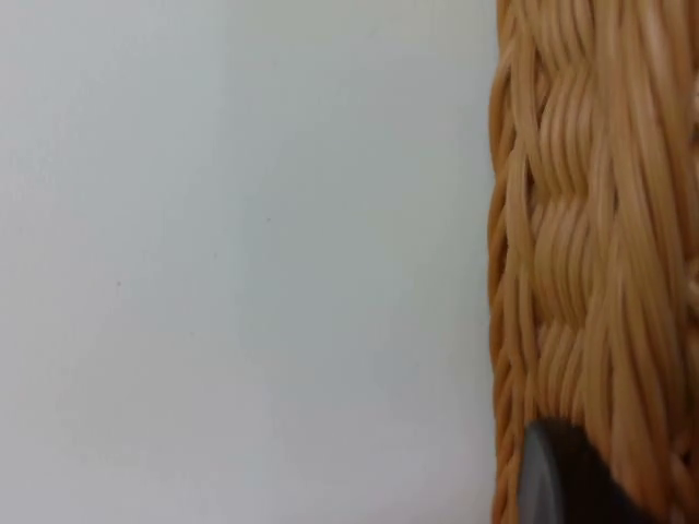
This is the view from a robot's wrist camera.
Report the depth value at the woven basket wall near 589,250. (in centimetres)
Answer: approximately 11.0 centimetres
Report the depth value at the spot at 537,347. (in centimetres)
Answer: approximately 12.9 centimetres
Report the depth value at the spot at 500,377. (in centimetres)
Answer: approximately 14.3 centimetres
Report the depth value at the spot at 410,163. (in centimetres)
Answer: approximately 15.4 centimetres
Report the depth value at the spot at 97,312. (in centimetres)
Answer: approximately 13.7 centimetres
